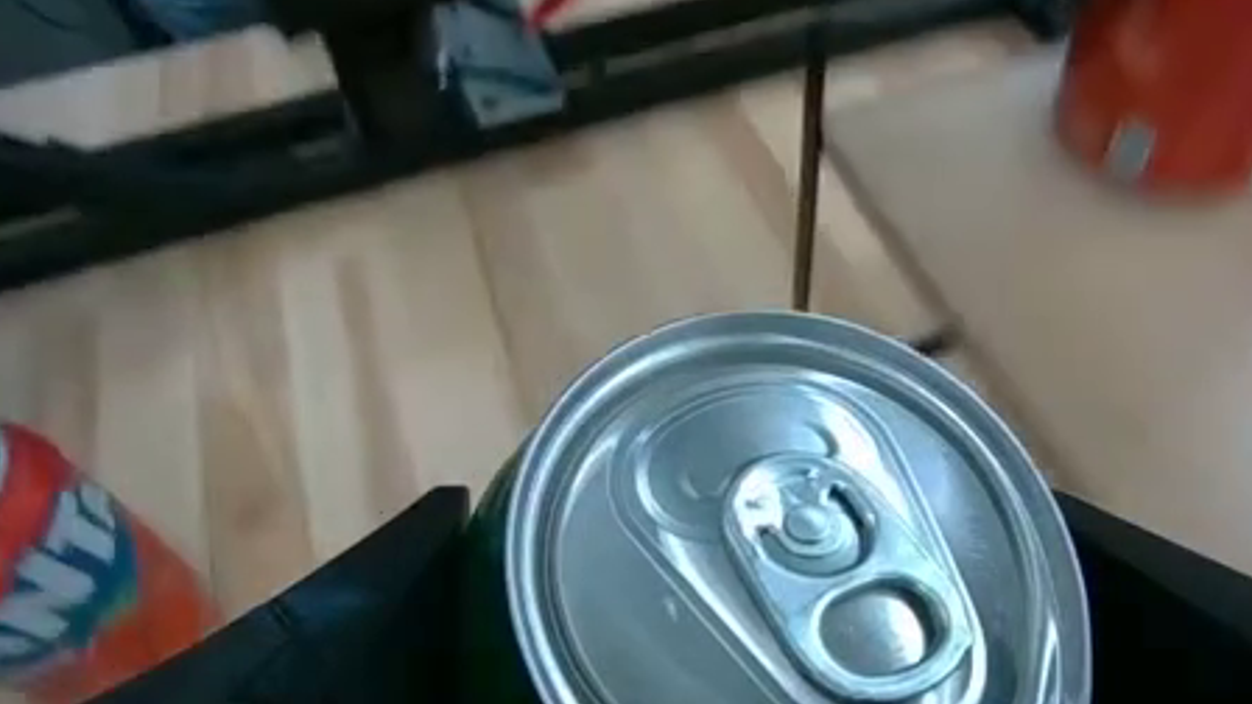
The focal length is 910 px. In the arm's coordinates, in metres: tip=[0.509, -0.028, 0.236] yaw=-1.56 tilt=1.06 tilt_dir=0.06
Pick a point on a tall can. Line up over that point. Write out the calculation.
Tall can: at (772, 685)
Spot straight below the gripper: (777, 536)
Error right in the image ≈ -0.002 m
Error up in the image ≈ -0.026 m
Image right, in the arm's axes = (cos(yaw), sin(yaw)) = (cos(-1.56), sin(-1.56)) = (0.011, -1.000)
Image up, in the arm's axes = (-sin(yaw), cos(yaw)) = (1.000, 0.011)
Move = error right * image right + error up * image up = -0.002 * (0.011, -1.000) + (-0.026) * (1.000, 0.011) = (-0.026, 0.002) m
Goal = tip + move = (0.509, -0.028) + (-0.026, 0.002) = (0.483, -0.026) m
Length of the move = sqrt((-0.026)^2 + 0.002^2) = 0.026 m
Lined up to begin with (within 0.02 m)? 0.026 >= 0.02, so no
